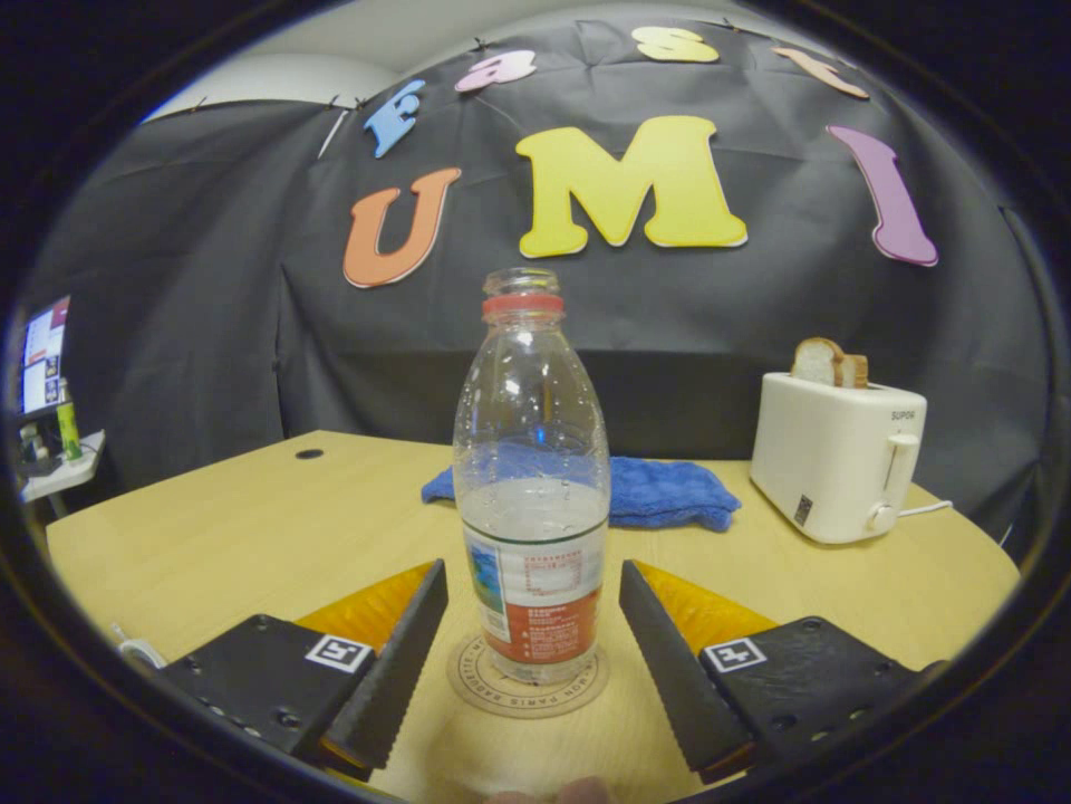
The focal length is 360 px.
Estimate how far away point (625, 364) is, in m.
0.489
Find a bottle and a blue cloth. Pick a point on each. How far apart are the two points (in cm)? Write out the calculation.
Bottle: at (531, 442), depth ~ 11.5 cm
Blue cloth: at (671, 495), depth ~ 36.0 cm
Difference in the image plane ~ 17.3 cm
Depth difference = 36.0 - 11.5 = 24.5 cm
Total distance = sqrt(difference in the image plane**2 + depth difference**2) = sqrt(17.3**2 + 24.5**2) = 30.0 cm
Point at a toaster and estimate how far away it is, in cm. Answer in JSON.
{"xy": [839, 433], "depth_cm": 22.9}
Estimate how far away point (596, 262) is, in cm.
48.0
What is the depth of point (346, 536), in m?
0.306
